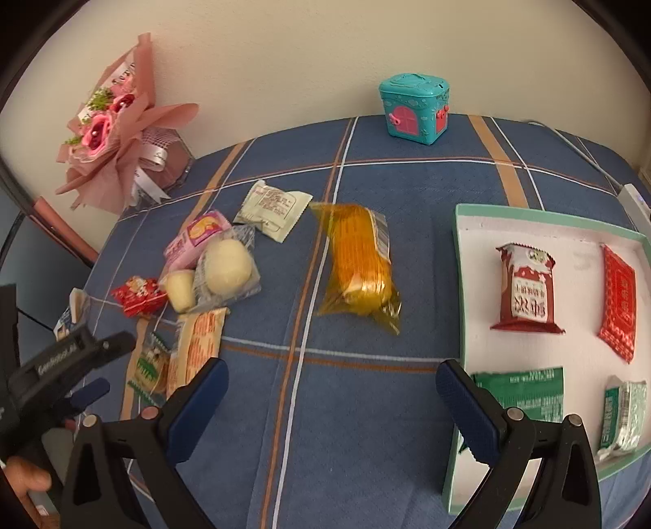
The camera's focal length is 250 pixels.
the spot at pixel <358, 264> depth estimate (cm) = 17.0
foreground pick, the spot at pixel <300, 234> vs the yellow cake @ <359, 266> = yellow cake @ <359, 266>
lens-to-spot at pixel <287, 119> distance (cm) = 38.2
Distance (the spot at pixel <287, 119>, the spot at pixel <358, 264>) (cm) = 37.6
d(the yellow cake @ <359, 266>, the spot at pixel <300, 234>) (cm) = 11.0
